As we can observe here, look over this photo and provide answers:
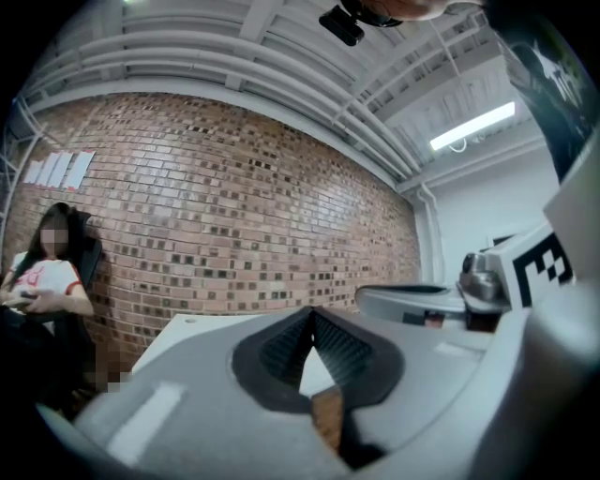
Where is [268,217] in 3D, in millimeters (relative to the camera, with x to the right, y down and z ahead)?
(-232, -126, 853)

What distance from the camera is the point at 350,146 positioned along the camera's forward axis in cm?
153.7

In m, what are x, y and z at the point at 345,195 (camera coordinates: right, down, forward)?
(0.371, -0.396, 1.278)

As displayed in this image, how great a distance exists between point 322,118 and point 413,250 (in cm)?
238.8

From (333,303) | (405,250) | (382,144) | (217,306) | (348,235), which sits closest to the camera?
(217,306)

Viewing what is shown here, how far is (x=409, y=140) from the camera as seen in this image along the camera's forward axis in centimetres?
155.6

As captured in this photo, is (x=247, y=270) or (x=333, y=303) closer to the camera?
(x=247, y=270)

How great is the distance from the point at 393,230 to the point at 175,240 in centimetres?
212.5

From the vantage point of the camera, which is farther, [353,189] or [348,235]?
[353,189]

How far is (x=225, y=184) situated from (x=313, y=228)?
0.647 m

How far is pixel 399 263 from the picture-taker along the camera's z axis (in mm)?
1641

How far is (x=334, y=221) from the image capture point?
113.4cm

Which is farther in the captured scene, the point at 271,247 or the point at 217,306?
the point at 271,247

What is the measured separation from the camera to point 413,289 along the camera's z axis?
11.9cm

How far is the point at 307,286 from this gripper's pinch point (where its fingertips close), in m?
0.840

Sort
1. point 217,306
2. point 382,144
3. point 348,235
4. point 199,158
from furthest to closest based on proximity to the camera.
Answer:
point 382,144 → point 348,235 → point 199,158 → point 217,306

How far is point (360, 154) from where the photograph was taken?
1.629 metres

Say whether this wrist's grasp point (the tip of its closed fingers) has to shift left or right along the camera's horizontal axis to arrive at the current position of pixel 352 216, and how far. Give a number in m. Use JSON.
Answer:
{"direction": "right", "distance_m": 0.429}

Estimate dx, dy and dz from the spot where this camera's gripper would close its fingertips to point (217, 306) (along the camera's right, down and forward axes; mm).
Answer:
(-460, 300, 506)

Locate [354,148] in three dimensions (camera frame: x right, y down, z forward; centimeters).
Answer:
(62.1, -113.5, 158.1)

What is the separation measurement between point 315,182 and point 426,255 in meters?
2.486

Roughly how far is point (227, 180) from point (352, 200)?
107.8cm

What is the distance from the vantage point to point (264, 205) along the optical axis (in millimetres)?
851

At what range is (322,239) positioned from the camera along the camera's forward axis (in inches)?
40.96

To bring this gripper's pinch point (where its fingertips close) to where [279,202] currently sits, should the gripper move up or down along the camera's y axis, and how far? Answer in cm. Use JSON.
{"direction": "up", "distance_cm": 28.8}

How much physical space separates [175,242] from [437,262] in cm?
303.4

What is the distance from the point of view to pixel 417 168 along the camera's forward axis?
1.654 metres
